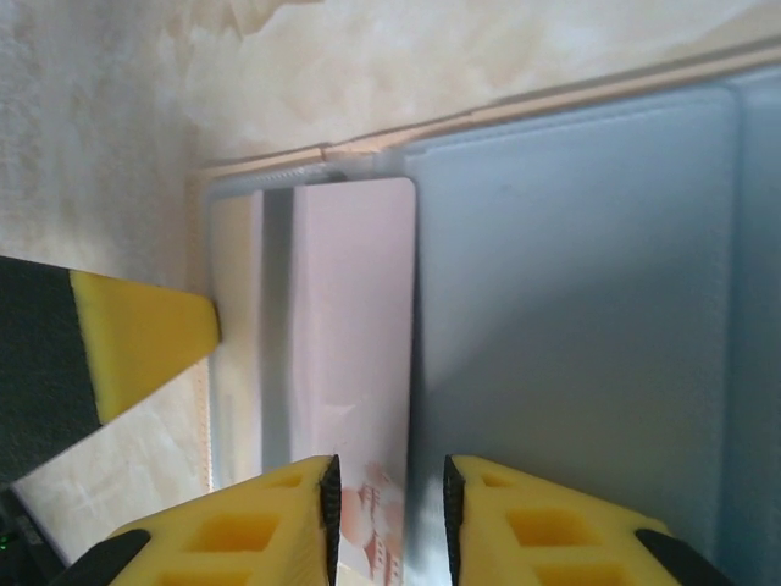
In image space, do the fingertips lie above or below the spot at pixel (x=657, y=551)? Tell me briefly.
In the picture, the fingertips are above the spot at pixel (x=657, y=551).
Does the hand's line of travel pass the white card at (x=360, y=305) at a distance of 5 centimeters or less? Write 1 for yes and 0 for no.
1
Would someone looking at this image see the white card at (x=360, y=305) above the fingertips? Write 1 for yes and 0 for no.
1.
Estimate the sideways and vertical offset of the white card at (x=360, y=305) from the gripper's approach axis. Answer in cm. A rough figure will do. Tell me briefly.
Shift 1 centimeter to the left and 2 centimeters up.
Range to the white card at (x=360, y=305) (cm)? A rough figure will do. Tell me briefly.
11 centimeters.
